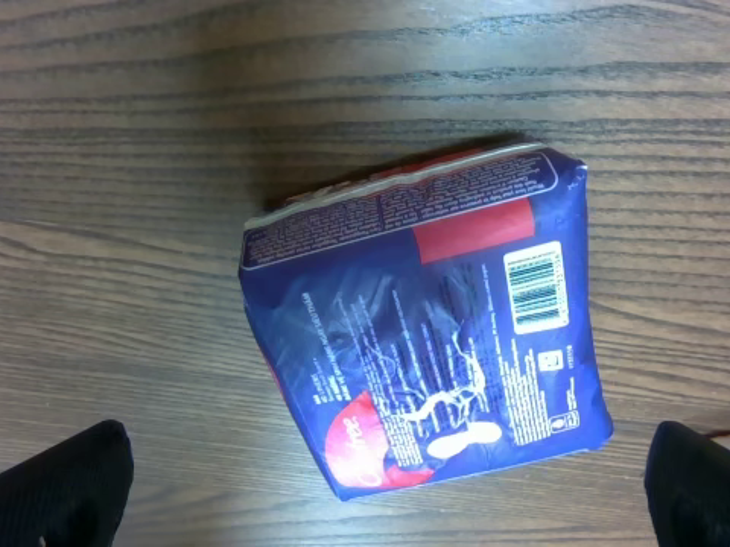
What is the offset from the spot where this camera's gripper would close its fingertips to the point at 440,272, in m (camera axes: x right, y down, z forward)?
(0.023, -0.034, 0.064)

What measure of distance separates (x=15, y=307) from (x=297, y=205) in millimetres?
155

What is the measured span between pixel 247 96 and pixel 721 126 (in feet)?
0.618

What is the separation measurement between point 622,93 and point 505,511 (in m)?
0.247

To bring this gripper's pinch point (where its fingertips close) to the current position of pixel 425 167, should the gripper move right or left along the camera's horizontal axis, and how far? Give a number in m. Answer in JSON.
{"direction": "right", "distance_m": 0.021}

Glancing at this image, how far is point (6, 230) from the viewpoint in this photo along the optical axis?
0.720 ft

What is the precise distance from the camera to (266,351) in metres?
0.179

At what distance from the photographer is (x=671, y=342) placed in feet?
0.792

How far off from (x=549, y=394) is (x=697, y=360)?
119 mm

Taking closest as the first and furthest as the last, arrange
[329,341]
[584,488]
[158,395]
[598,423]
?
[329,341] < [598,423] < [158,395] < [584,488]

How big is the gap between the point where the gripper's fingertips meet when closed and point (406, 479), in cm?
12.6

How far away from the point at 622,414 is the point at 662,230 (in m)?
0.109

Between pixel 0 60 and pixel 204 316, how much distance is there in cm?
12.8

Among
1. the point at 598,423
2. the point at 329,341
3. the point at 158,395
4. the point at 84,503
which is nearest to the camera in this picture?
the point at 84,503

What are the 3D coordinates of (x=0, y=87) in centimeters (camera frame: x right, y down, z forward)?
(-13.9, -7.1, 19.1)

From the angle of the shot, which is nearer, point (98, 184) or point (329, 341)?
point (329, 341)

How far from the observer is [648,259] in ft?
0.723

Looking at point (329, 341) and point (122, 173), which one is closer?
point (329, 341)

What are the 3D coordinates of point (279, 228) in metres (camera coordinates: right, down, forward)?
(-0.030, -0.016, 0.175)

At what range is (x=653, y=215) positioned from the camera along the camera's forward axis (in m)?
0.210

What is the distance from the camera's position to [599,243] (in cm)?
21.7

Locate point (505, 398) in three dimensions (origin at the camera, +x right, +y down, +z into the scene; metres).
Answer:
(0.053, 0.047, 0.185)

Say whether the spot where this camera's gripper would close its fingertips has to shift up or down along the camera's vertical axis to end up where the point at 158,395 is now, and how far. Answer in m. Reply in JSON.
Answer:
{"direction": "down", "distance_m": 0.031}

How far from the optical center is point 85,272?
0.229 m

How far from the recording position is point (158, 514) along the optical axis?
309mm

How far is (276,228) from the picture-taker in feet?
0.578
